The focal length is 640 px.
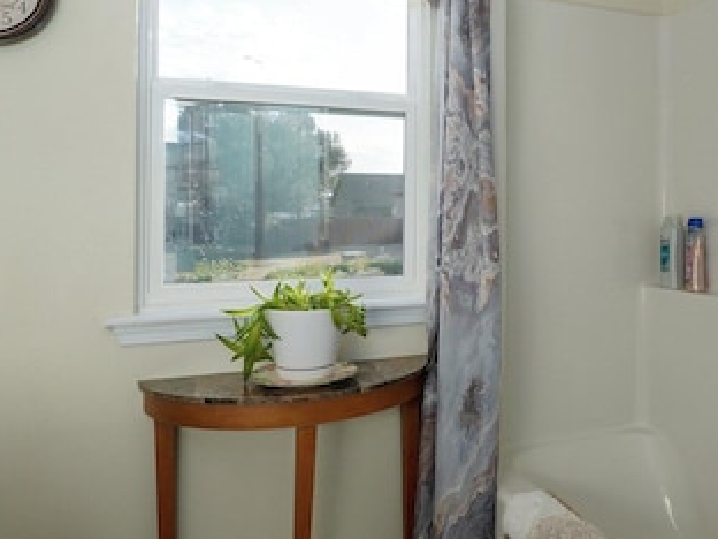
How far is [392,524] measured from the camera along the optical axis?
7.20 ft

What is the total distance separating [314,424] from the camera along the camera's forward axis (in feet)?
5.80

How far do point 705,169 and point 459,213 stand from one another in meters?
0.91

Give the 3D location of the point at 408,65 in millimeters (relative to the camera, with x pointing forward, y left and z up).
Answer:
(2117, -177, 690)

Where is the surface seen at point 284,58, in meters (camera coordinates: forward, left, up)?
(2.05, 0.22, 0.67)

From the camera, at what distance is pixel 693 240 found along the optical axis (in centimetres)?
203

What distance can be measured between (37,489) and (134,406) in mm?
294

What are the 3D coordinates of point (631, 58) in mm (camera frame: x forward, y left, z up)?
(2165, -1011, 782)

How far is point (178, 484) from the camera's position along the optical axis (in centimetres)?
205

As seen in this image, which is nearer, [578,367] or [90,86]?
[90,86]

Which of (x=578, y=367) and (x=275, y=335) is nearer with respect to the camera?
(x=275, y=335)

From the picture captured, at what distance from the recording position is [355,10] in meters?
2.08

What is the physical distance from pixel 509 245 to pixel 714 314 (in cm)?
71

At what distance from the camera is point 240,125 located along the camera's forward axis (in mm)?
2045

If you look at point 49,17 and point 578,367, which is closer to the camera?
point 49,17

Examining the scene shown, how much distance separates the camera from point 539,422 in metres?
2.22

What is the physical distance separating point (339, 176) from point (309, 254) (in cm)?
27

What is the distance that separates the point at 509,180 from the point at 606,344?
2.32 ft

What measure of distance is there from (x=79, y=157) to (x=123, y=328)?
476 mm

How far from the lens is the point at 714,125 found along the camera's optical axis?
6.40ft

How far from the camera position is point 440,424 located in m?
1.93
